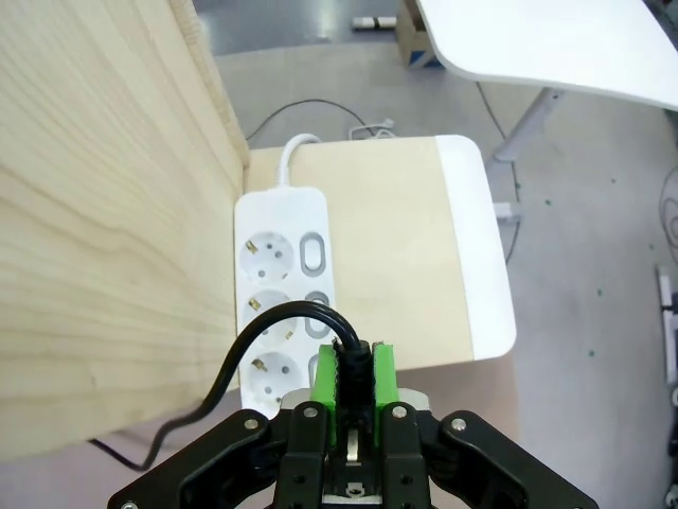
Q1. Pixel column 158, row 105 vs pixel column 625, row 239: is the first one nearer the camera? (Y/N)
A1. Y

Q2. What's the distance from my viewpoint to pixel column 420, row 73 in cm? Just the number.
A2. 147.9

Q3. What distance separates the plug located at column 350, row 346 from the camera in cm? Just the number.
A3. 13.3

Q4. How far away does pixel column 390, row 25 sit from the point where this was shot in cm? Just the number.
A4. 152.7

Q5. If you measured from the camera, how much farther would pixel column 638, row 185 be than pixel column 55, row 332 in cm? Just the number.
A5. 130.9

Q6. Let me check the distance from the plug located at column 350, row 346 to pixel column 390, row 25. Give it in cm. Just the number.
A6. 180.7

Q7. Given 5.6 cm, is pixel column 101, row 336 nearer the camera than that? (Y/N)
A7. N

